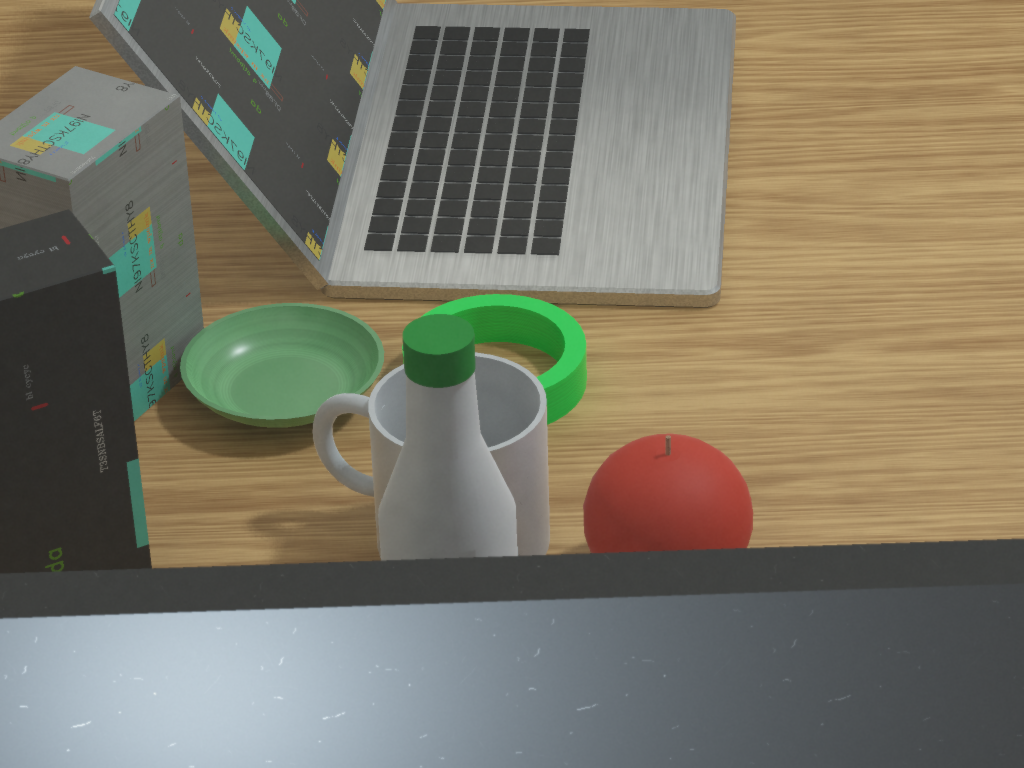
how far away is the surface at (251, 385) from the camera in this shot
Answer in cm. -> 164 centimetres
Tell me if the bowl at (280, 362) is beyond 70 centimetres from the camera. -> yes
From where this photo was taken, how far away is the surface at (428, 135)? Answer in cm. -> 184 centimetres
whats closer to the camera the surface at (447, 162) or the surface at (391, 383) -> the surface at (391, 383)
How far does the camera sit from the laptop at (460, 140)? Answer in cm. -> 183 centimetres
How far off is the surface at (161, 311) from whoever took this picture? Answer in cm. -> 162 centimetres
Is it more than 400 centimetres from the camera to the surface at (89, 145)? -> no
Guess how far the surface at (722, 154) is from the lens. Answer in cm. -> 181 centimetres
